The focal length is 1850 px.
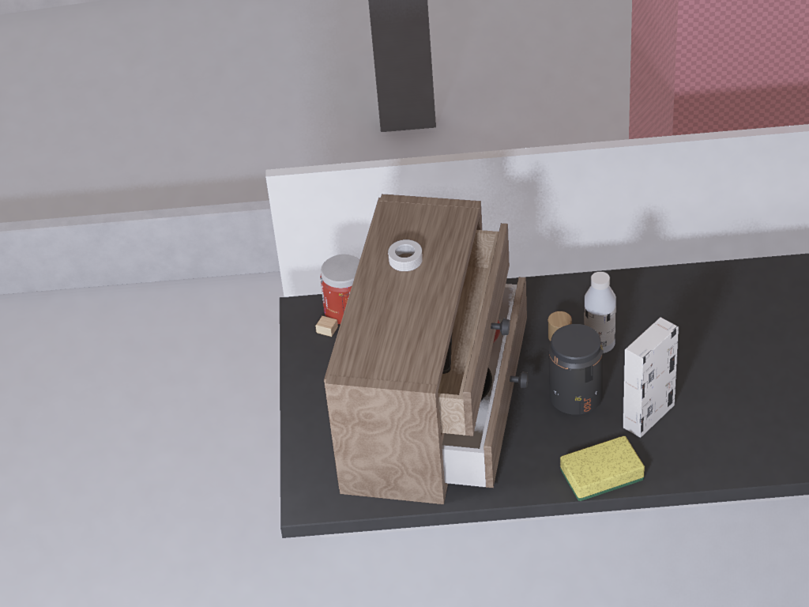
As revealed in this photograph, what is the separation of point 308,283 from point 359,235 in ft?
0.505

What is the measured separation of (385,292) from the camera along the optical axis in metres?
2.889

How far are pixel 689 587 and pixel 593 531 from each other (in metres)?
0.247

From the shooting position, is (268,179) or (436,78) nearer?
(268,179)

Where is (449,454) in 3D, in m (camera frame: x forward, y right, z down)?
(2.857, 0.069, 0.233)

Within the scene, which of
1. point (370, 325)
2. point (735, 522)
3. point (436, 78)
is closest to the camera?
point (370, 325)

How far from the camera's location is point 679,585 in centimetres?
387.4

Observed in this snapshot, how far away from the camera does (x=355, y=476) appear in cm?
289.1

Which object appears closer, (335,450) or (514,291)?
(335,450)

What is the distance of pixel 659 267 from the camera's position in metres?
3.257

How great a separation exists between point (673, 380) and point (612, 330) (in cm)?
16.6

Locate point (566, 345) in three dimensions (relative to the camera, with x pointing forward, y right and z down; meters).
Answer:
(2.945, 0.259, 0.067)

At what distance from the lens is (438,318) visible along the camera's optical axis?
9.316ft

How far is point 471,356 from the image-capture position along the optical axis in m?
2.805

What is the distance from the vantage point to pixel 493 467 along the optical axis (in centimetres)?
287.0

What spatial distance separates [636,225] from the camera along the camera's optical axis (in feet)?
11.315

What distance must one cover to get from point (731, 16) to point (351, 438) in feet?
4.020

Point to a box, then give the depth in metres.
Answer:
(650, 377), 2.898 metres
